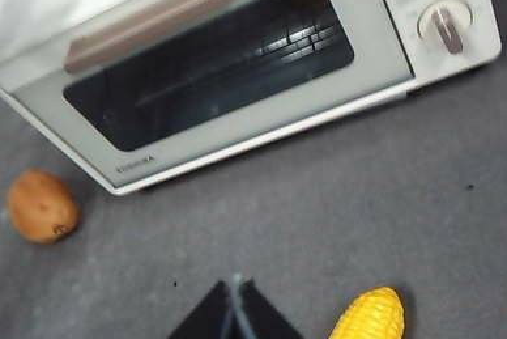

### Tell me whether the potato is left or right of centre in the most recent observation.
Left

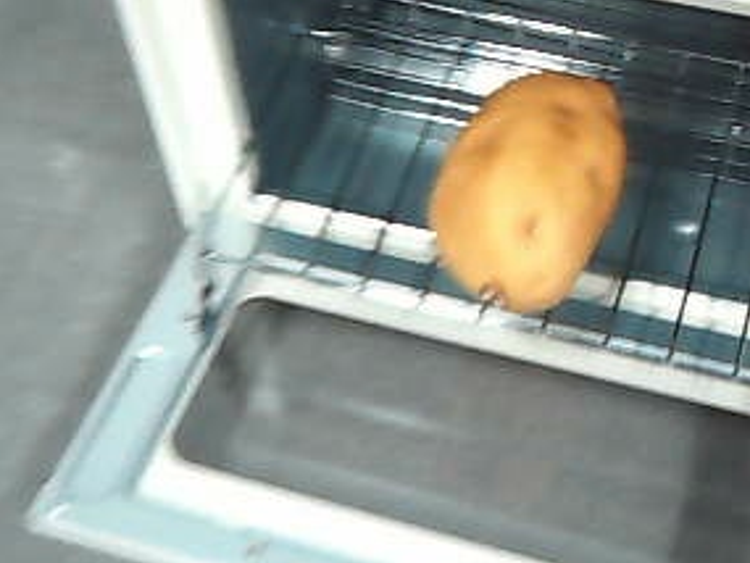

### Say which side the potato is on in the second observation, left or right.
Right

